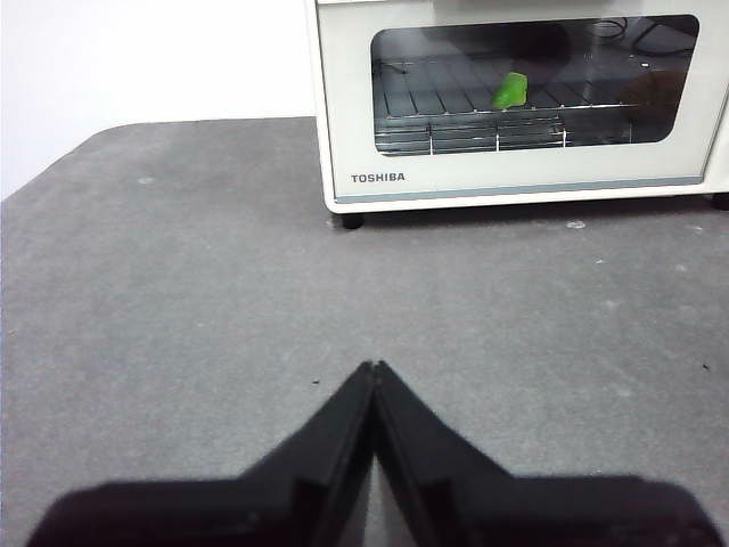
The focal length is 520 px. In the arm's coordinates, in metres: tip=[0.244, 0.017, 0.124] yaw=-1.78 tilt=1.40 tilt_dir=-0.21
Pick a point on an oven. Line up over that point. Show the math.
Oven: pixel (513, 103)
Where the gripper would land: below the picture
Offset right in the picture ≈ 0.100 m
Offset up in the picture ≈ 0.297 m
Picture right, in the arm's axes = (cos(yaw), sin(yaw)) = (cos(-1.78), sin(-1.78)) = (-0.208, -0.978)
Picture up, in the arm's axes = (-sin(yaw), cos(yaw)) = (0.978, -0.208)
Move = offset right × picture right + offset up × picture up = 0.100 × (-0.208, -0.978) + 0.297 × (0.978, -0.208) = (0.270, -0.160) m
New position = tip + move = (0.244, 0.017) + (0.270, -0.160) = (0.514, -0.143) m
Length of the move = √(0.270² + (-0.160)²) = 0.314 m
Lined up already (within 0.02 m)? 0.314 ≥ 0.02, so no
